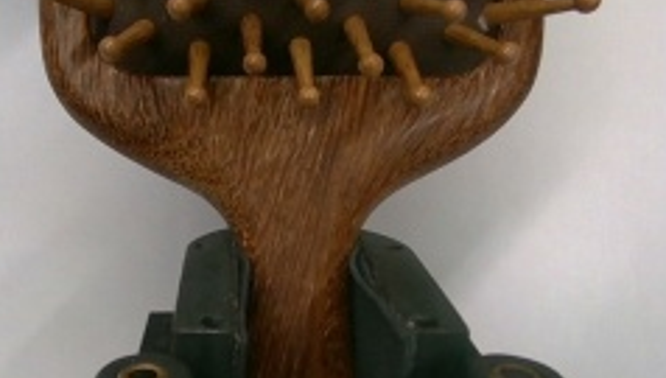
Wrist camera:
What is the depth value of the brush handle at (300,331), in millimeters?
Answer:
The brush handle at (300,331) sits about 82 mm away.
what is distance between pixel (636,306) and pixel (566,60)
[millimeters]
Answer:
That's roughly 69 mm.
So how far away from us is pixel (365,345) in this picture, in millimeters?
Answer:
I'd say 80 mm.
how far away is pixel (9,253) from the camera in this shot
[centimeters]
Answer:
Depth: 15.0 cm.
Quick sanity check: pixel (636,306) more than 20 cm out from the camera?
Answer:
No
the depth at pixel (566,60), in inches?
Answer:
It's about 7.0 in away.
